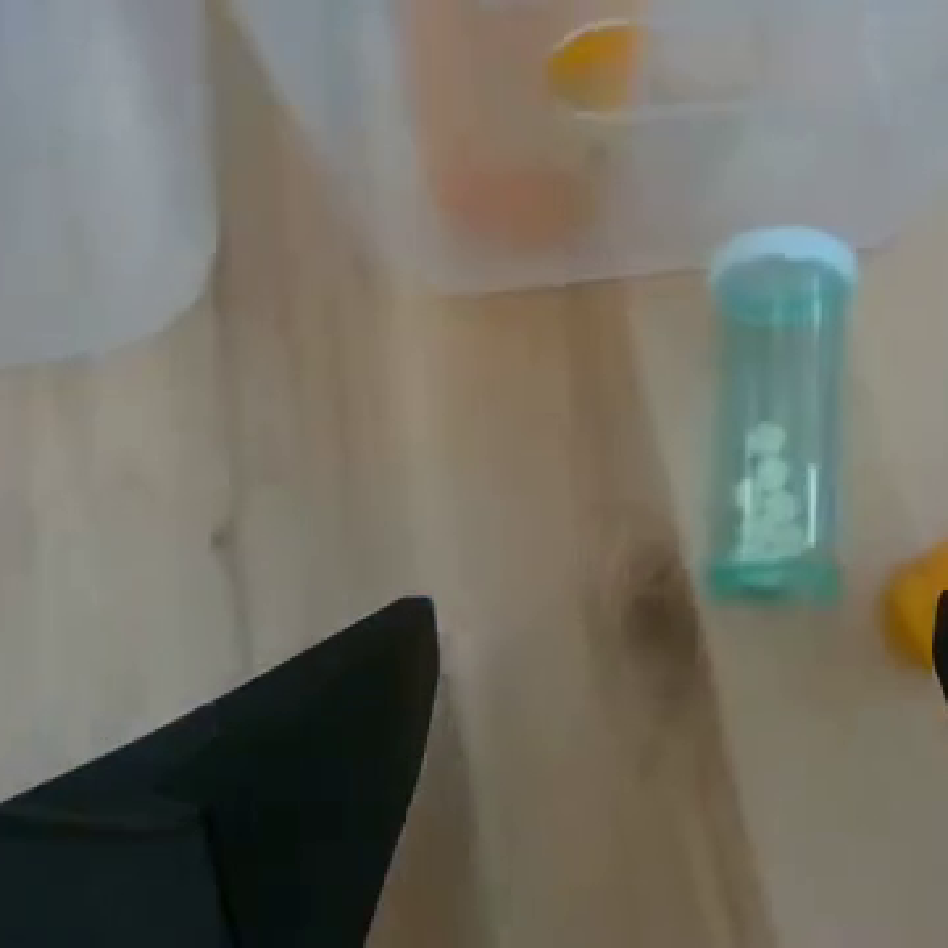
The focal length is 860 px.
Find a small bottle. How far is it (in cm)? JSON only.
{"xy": [786, 272], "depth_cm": 16.1}
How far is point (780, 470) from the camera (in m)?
0.161
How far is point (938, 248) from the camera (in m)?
0.182
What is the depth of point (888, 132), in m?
0.148
